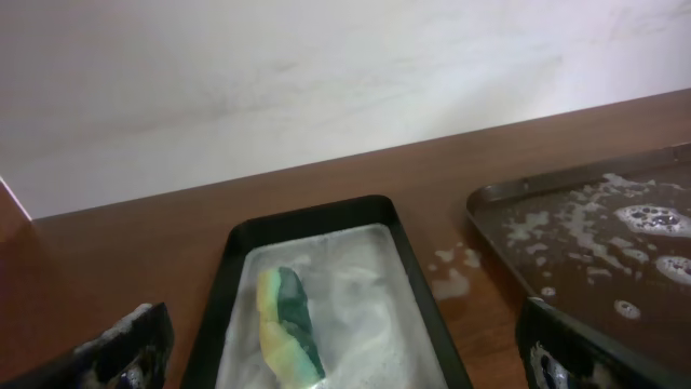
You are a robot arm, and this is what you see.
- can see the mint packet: Nope.
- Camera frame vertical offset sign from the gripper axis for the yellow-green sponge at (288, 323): Down.
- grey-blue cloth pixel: Not in view.
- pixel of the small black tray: (409, 267)
